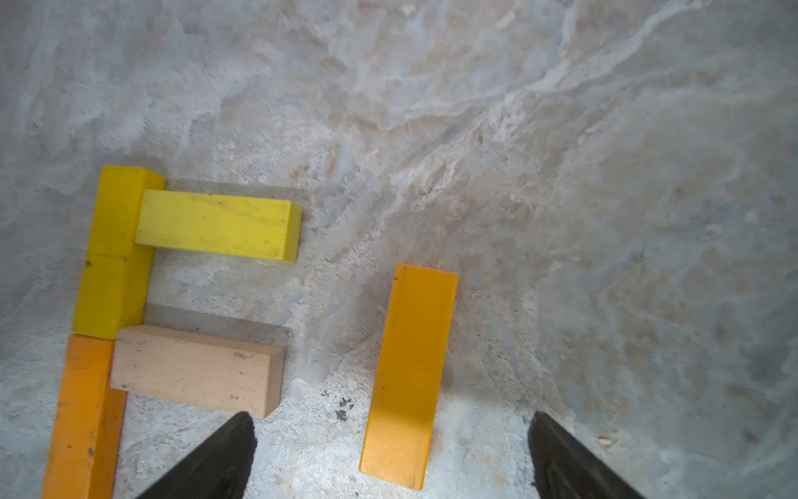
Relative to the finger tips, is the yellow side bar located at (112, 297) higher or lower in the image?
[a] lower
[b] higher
[b] higher
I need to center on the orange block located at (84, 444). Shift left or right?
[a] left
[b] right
[a] left
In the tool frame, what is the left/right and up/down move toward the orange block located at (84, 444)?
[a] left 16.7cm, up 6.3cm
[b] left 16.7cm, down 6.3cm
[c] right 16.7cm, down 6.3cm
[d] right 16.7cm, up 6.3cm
[b] left 16.7cm, down 6.3cm
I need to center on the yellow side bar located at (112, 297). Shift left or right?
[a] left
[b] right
[a] left
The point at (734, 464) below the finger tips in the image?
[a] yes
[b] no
[a] yes
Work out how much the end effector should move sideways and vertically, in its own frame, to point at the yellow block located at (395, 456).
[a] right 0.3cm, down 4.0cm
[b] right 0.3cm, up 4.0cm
[a] right 0.3cm, down 4.0cm
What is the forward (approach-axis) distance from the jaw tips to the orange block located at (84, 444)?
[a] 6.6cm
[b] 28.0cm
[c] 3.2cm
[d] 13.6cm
[c] 3.2cm
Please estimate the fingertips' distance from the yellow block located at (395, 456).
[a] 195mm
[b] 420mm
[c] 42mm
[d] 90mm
[c] 42mm
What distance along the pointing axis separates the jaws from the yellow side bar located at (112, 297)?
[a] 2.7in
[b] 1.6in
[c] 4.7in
[a] 2.7in
